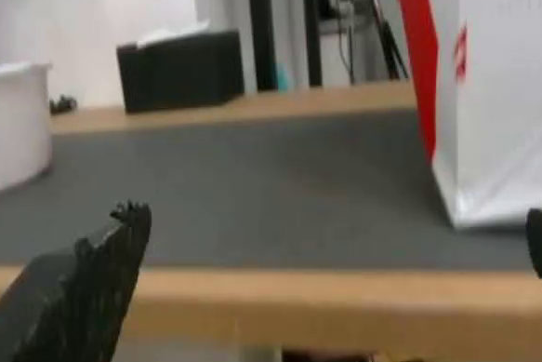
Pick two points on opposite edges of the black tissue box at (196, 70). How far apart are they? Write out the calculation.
Real size ≈ 22.1 cm
Endpoints: (121, 77), (241, 66)
Size in pixels = sqrt((241 - 121)^2 + (77 - 66)^2) = 121 px
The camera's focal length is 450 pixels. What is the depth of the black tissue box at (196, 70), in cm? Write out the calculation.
Depth = focal length * real size / size in pixels = 450 * 22.1 / 121 = 82.2 cm
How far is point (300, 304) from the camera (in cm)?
22.6
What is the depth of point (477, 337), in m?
0.205
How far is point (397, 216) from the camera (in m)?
0.291
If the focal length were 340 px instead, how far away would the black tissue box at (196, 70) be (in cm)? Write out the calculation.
Depth = focal length * real size / size in pixels = 340 * 22.1 / 121 = 62.1 cm
